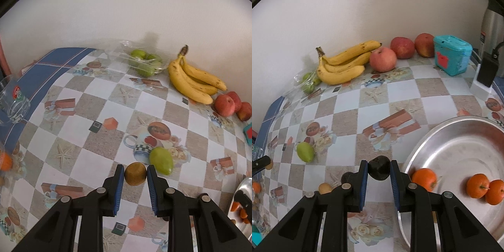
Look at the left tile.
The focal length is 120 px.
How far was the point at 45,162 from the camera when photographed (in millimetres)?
193

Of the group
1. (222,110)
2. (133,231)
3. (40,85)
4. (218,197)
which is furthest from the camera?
(40,85)

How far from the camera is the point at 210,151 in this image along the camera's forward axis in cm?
23.1

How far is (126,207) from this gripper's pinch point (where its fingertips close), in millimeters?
102

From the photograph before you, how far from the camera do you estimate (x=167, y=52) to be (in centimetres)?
34.3

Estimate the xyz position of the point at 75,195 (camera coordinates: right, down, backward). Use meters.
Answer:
(-0.092, 0.121, -0.171)

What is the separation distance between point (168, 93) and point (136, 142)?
0.551 ft

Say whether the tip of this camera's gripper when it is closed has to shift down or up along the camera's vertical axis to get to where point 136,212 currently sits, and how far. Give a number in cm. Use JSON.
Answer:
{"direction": "down", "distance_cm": 10.2}

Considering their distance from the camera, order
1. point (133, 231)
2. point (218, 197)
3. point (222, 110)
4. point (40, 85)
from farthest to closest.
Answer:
point (40, 85) > point (222, 110) > point (218, 197) > point (133, 231)

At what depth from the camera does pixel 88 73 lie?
1.043ft

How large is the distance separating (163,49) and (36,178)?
0.515 m

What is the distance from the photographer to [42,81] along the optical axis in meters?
0.307

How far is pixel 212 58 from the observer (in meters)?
0.280

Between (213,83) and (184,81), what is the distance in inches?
4.49

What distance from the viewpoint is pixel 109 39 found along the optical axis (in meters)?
0.372

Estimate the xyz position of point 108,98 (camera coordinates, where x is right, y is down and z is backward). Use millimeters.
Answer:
(-42, -65, -274)

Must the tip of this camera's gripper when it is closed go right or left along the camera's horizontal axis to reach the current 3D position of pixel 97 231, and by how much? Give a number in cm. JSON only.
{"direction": "left", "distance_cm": 2.4}

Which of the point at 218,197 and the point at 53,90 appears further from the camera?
the point at 53,90

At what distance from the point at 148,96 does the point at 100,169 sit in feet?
0.659

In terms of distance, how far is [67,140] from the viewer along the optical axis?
0.722 ft

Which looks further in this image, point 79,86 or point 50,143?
point 79,86

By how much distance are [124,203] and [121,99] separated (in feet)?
0.720

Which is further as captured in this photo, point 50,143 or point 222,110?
point 222,110

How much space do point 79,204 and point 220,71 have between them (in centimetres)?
51.0

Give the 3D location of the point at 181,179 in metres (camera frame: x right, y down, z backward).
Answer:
(0.108, 0.104, -0.199)

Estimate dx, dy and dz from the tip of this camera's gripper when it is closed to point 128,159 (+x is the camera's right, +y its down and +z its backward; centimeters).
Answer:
(-0.5, 1.6, -8.7)

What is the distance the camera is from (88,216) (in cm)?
4.9
